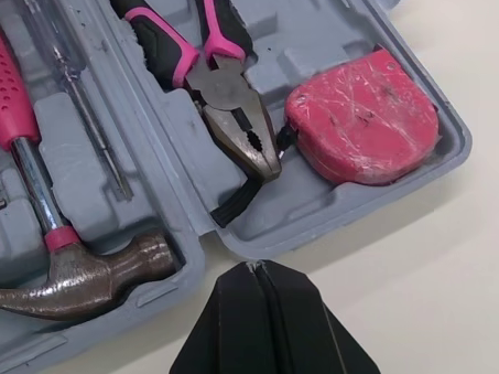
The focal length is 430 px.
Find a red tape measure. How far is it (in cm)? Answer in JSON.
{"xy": [359, 99], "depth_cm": 17.9}
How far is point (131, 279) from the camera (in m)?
0.157
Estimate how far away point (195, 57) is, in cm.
18.7
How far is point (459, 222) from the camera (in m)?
0.191
